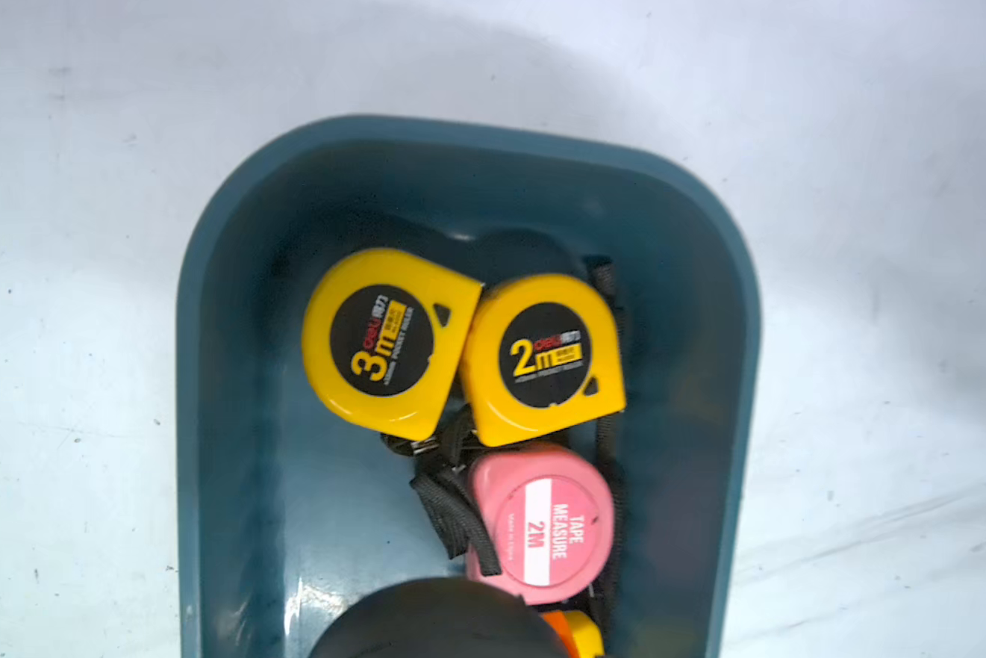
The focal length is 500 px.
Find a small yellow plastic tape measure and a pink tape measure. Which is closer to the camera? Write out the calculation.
Small yellow plastic tape measure: pixel (389, 309), depth ≈ 16.0 cm
Pink tape measure: pixel (538, 490), depth ≈ 18.2 cm
Compare the depths: 16.0 < 18.2
Closer: small yellow plastic tape measure
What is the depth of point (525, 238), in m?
0.192
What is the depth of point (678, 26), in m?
0.190
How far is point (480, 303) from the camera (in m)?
0.172
